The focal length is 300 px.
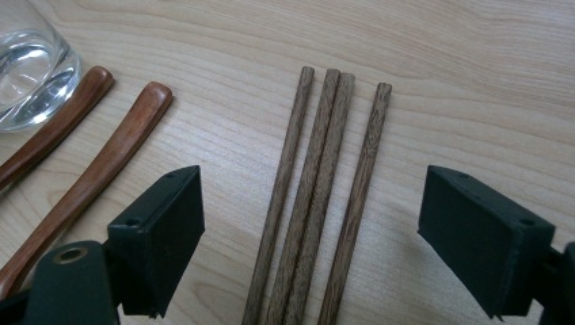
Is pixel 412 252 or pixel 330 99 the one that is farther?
pixel 330 99

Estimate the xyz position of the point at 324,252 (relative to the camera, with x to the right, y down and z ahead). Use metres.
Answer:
(0.015, 0.036, 0.117)

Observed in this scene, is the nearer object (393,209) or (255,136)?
(393,209)

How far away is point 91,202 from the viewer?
13.7 cm

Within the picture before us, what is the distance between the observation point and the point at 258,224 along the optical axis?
0.125 m

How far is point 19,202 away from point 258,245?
0.401ft

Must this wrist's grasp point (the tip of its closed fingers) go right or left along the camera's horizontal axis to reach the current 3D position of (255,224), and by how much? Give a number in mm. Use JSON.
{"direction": "left", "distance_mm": 22}

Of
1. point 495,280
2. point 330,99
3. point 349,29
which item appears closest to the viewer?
point 495,280

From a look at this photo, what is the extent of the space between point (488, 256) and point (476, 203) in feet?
0.040

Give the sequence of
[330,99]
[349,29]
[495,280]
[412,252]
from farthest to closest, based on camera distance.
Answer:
1. [349,29]
2. [330,99]
3. [412,252]
4. [495,280]

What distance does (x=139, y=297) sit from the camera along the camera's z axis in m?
0.065

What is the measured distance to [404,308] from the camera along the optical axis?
10.6cm

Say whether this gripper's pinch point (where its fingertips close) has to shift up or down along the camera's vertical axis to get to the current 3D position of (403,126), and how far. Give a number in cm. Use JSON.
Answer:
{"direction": "up", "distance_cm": 2.3}

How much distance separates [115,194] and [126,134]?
2.9 cm

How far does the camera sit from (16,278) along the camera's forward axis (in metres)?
0.118

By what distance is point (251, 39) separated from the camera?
16.6 cm

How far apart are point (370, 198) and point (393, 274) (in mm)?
30

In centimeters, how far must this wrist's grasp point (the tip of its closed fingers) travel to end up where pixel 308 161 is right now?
1.6

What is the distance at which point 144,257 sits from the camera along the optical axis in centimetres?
6.2

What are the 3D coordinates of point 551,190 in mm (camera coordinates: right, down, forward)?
(105, 11, 116)

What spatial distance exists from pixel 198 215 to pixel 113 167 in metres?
0.075

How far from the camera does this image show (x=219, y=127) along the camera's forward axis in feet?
0.479

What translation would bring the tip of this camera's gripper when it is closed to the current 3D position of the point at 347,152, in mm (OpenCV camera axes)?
(19, -11, 20)

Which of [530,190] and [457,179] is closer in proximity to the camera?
[457,179]

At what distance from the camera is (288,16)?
169mm

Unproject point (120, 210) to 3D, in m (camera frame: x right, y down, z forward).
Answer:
(-0.077, 0.022, 0.135)
